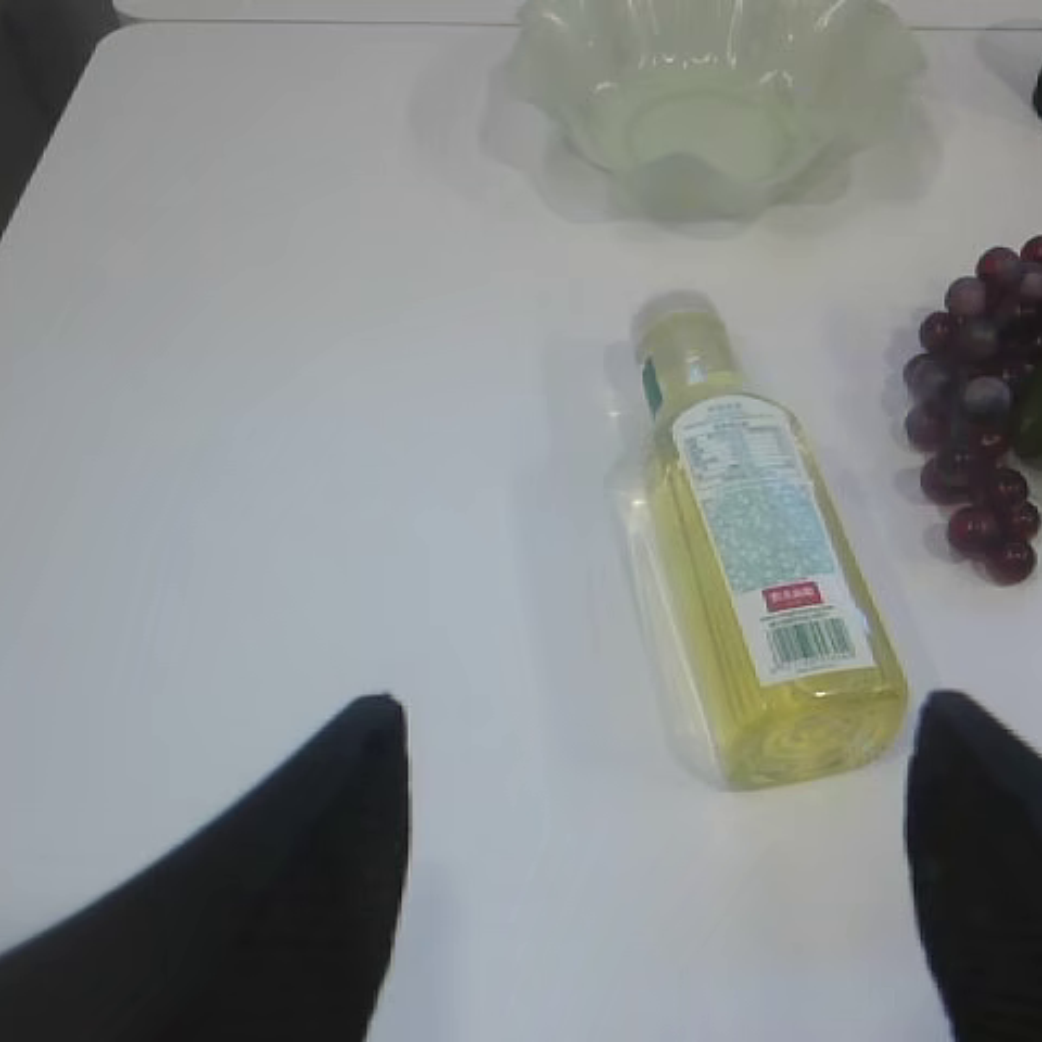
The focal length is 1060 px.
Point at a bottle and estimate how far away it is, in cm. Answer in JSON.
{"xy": [795, 663], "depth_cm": 32.6}
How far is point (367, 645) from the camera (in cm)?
39.4
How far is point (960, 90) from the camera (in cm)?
64.2
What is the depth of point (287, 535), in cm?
42.4
